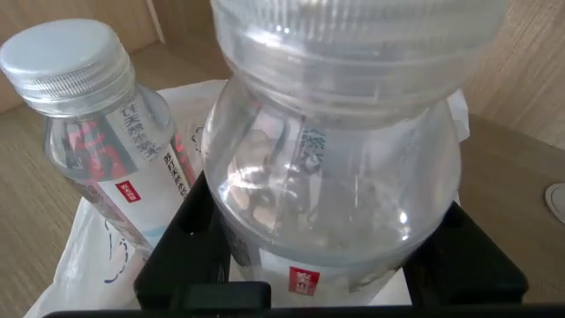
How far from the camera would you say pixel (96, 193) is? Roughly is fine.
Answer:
About 13cm from the camera.
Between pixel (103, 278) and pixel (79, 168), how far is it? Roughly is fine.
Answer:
Straight line: 9cm.
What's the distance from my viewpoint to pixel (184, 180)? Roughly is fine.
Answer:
16cm.
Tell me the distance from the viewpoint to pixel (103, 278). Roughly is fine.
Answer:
Roughly 17cm.
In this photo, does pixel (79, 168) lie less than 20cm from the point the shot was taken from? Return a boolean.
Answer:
true
